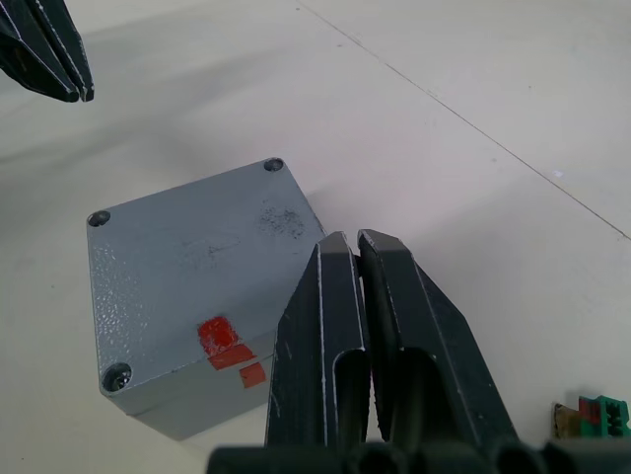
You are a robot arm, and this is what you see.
The distance between the lens and the spot at (566, 197) is 24 centimeters.
The image puts the spot at (169, 260) at a depth of 13 centimeters.
Comparing the spot at (126, 260) with the spot at (556, 434), the nearer to the camera is the spot at (126, 260).
From the lens, the spot at (170, 306) is about 12 centimeters away.
From the spot at (170, 306) to the spot at (525, 156) it is 25 centimeters.
The estimated depth of the spot at (118, 316) from the camera is 12 centimeters.
